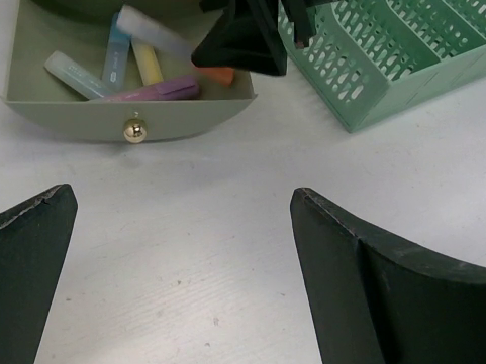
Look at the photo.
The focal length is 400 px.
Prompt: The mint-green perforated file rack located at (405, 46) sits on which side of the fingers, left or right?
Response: right

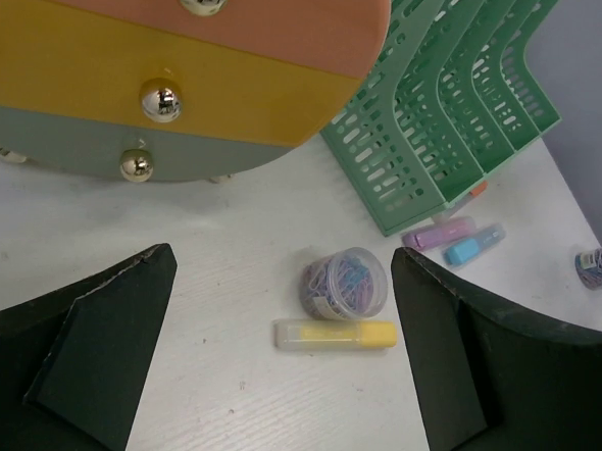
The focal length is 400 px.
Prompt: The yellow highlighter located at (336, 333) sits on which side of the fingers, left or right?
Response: right

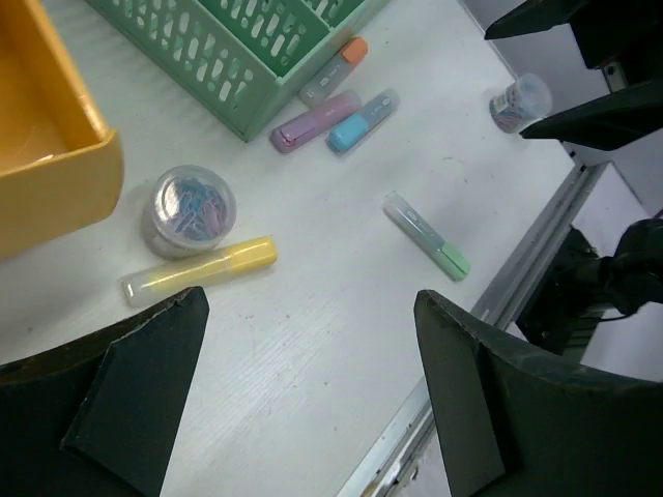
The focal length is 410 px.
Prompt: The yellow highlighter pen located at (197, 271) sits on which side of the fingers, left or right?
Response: left

